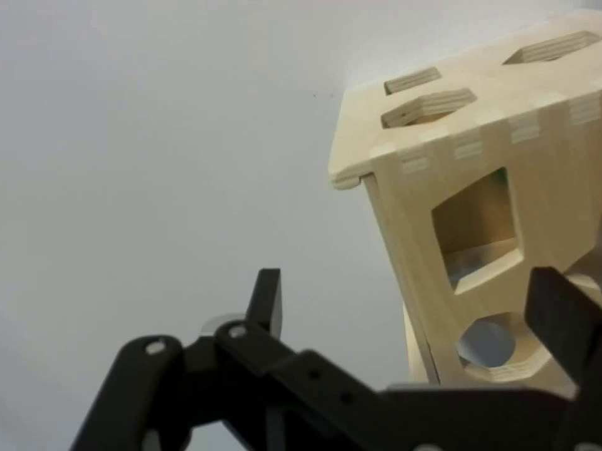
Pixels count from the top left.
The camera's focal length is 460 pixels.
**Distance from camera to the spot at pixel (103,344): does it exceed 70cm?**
No

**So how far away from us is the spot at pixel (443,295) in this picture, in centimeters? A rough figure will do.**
19cm

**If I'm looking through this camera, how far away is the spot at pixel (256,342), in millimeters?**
111mm

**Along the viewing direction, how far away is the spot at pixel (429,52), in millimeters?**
271mm

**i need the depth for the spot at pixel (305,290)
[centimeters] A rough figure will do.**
37cm

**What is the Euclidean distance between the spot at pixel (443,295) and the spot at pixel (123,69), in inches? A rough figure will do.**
10in

